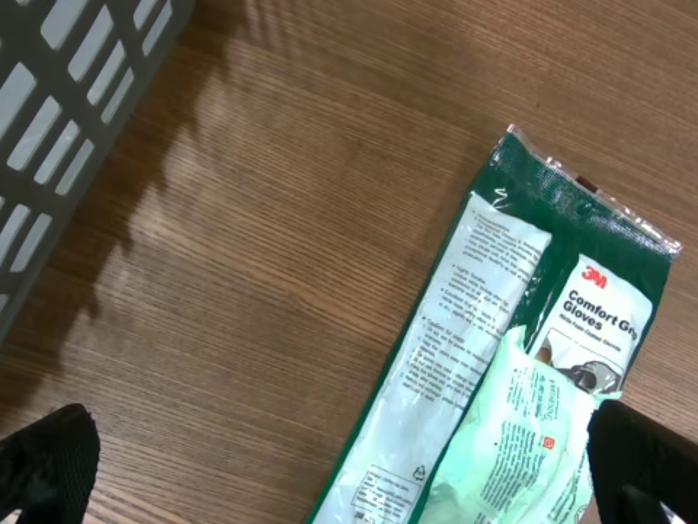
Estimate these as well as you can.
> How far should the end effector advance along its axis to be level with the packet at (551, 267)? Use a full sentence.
Counting only the direction the gripper points, the packet at (551, 267) is ahead of the jaw tips by 17.0cm.
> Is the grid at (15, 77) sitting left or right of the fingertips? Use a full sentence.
In this image, the grid at (15, 77) sits on the gripper's left.
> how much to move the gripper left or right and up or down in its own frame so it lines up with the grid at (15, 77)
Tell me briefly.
It's 9.4cm to the left and 6.1cm up.
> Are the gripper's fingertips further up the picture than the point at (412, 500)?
Yes.
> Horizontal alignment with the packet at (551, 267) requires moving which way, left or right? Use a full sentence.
Compared with the jaws, the packet at (551, 267) is off to the right.
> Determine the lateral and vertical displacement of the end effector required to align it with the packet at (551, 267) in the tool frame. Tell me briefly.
It's 11.8cm to the right and 4.8cm down.
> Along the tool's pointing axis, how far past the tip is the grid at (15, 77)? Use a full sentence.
Along the tool axis, the grid at (15, 77) sits beyond the tool tip by 7.3cm.
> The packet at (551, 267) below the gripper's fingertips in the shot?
No.
